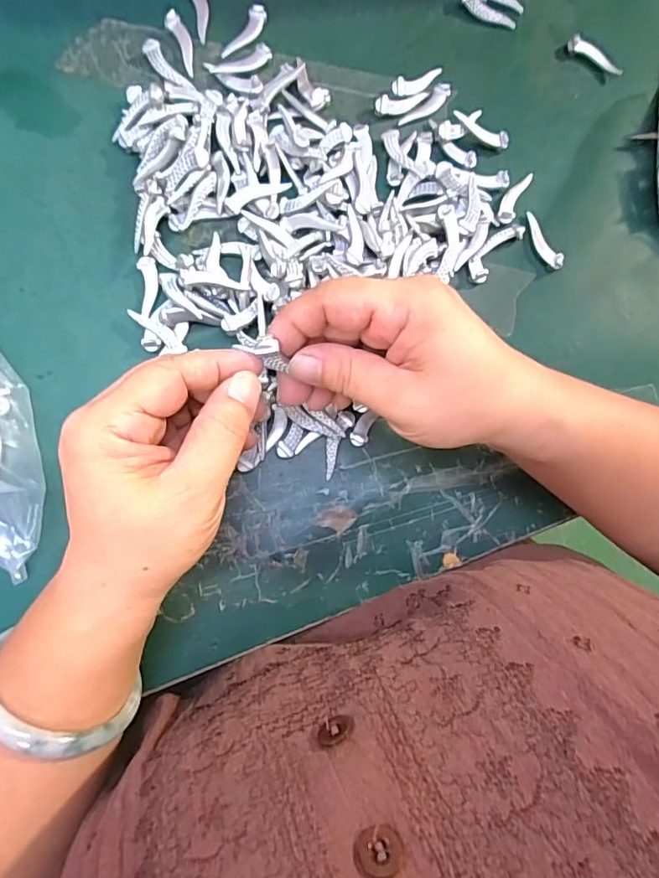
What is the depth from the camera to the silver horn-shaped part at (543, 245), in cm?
31.1
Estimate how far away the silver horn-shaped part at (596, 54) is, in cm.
33.3
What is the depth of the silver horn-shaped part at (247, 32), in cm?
30.7
